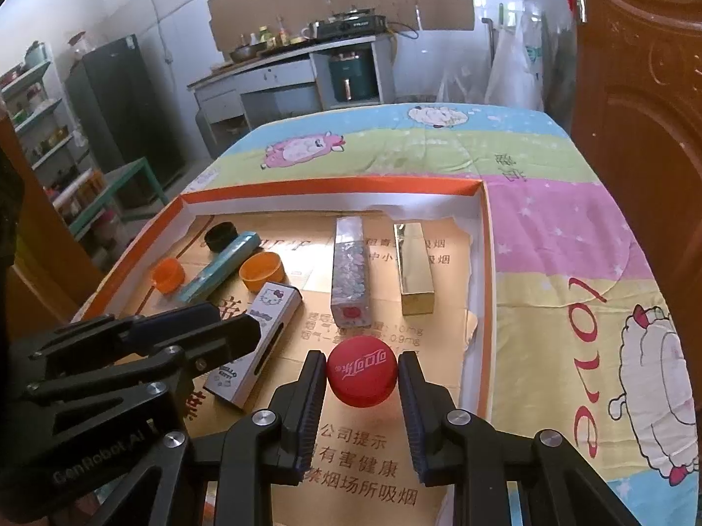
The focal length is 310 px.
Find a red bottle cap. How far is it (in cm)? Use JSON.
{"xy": [363, 378], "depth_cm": 11.6}
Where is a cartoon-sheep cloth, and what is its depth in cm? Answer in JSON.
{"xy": [568, 239], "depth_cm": 19.1}
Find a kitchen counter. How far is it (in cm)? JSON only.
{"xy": [296, 76], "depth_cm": 131.2}
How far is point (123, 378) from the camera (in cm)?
7.4
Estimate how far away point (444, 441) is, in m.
0.073
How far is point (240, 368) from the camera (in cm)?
14.8
